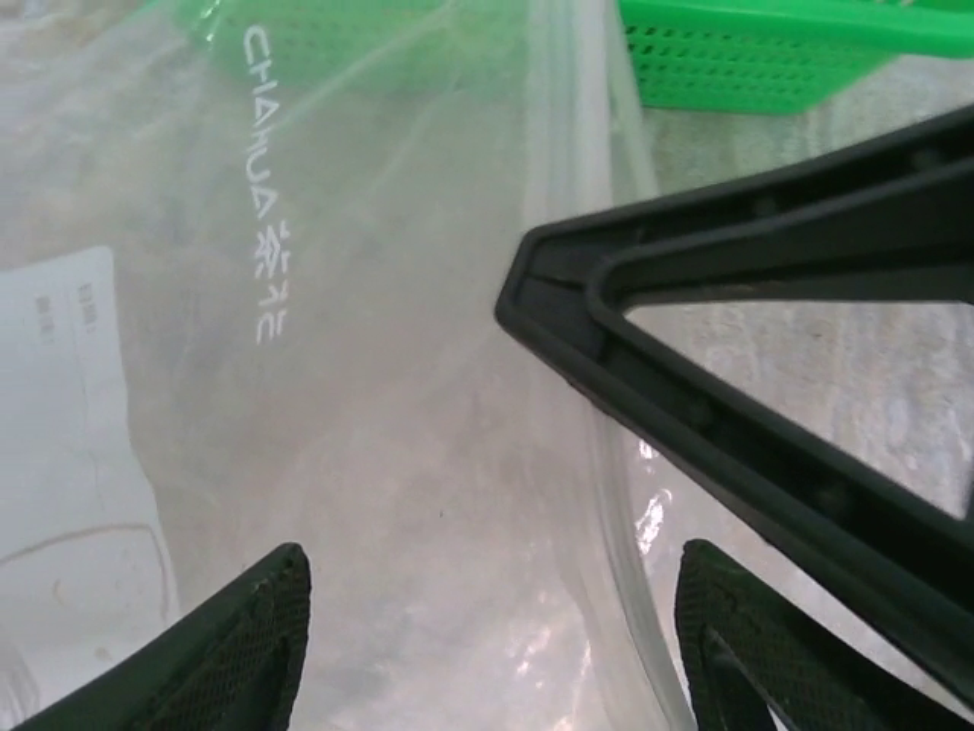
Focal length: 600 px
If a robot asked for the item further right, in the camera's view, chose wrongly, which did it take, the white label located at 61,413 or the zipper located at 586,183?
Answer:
The white label
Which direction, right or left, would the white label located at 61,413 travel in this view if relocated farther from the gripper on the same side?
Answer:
Left
